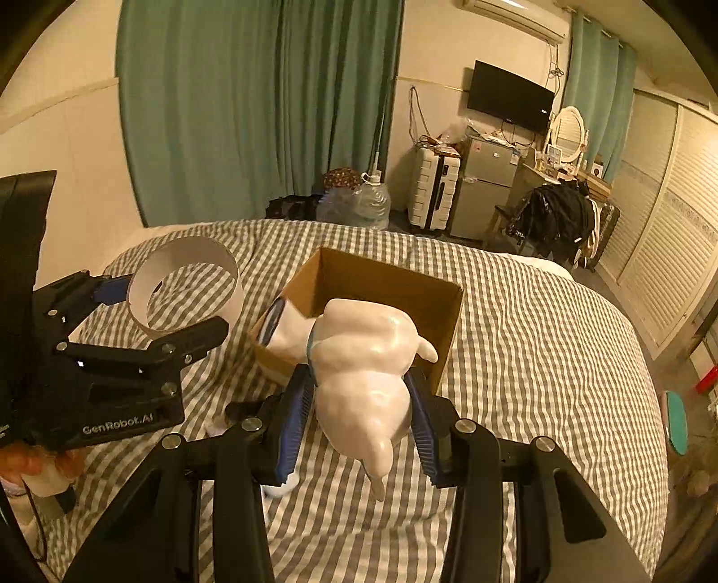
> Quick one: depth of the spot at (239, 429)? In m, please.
The spot at (239, 429) sits about 0.070 metres away.
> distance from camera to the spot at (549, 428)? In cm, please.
About 31.7 centimetres.
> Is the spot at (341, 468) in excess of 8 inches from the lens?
yep
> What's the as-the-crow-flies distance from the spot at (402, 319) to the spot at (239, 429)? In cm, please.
They're about 7.6 centimetres apart.
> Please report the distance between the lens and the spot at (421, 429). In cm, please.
Its depth is about 8.2 centimetres.
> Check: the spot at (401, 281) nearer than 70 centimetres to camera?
yep
